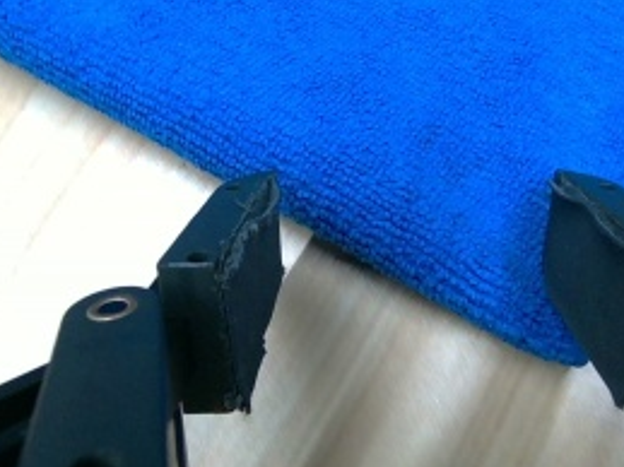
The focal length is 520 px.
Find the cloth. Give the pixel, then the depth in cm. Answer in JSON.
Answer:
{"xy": [386, 83], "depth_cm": 11.3}

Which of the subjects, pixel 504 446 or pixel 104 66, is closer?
pixel 504 446

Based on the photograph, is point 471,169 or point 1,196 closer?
point 471,169

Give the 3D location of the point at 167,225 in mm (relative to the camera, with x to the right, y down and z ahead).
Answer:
(-31, -2, 119)

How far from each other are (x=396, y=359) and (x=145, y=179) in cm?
6.9

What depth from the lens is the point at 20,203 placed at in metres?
0.126

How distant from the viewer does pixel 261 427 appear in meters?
0.101

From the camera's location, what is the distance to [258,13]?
12.6 cm

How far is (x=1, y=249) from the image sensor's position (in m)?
0.123

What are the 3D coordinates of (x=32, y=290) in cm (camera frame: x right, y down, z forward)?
(-5.8, 1.2, 11.8)

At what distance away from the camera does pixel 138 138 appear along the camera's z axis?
0.403ft

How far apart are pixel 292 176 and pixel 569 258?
54 mm

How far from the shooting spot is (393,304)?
0.104 meters

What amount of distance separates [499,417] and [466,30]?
8.5cm

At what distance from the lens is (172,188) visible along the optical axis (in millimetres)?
120

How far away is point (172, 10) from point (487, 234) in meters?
0.091

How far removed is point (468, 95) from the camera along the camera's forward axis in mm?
108
